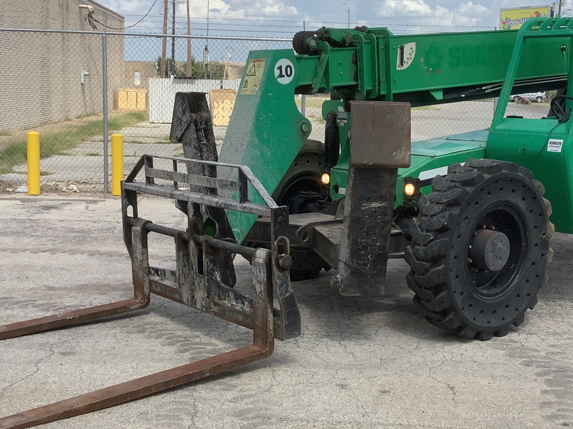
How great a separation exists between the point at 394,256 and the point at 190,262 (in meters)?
1.50

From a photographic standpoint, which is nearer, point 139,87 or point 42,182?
point 42,182

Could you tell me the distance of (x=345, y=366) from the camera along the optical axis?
5.27 meters

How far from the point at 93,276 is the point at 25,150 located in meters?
12.6

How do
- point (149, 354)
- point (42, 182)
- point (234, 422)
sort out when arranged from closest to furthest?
1. point (234, 422)
2. point (149, 354)
3. point (42, 182)

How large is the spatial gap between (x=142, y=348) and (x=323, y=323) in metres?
1.43

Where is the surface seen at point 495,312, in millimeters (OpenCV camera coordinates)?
(1511, 709, 5708)

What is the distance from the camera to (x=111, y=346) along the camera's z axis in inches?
220

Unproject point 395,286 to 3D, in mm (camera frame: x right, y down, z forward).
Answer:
(1005, 666, 7322)

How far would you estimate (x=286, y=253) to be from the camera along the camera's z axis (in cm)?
487

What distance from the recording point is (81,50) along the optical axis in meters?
36.6

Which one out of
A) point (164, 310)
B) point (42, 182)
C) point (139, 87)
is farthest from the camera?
point (139, 87)

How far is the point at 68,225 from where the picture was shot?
1009 cm

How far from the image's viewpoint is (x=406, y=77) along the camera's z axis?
6.23 metres

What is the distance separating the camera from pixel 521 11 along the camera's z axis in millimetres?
49332

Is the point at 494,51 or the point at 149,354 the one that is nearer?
the point at 149,354

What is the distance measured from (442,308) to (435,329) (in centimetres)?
60

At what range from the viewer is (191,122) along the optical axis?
563 centimetres

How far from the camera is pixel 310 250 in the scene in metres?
7.11

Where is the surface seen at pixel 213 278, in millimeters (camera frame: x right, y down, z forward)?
(-500, 436, 5478)

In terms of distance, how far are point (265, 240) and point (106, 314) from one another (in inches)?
52.1

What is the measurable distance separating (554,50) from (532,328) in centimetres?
263
